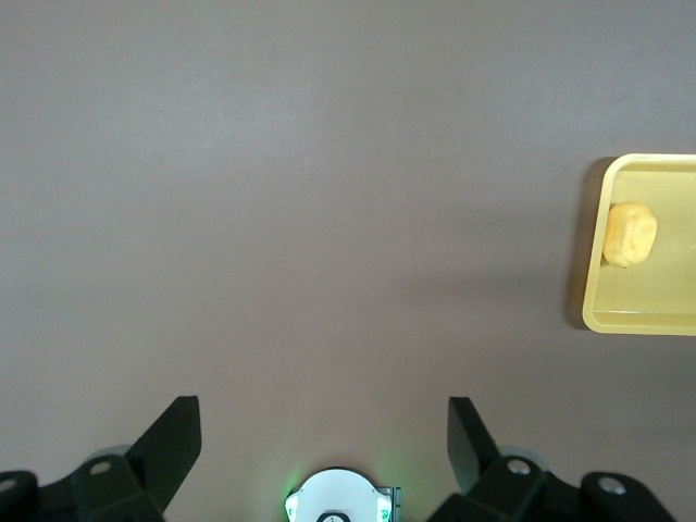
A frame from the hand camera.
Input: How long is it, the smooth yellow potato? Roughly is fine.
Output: 9 cm
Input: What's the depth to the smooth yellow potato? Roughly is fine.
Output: 58 cm
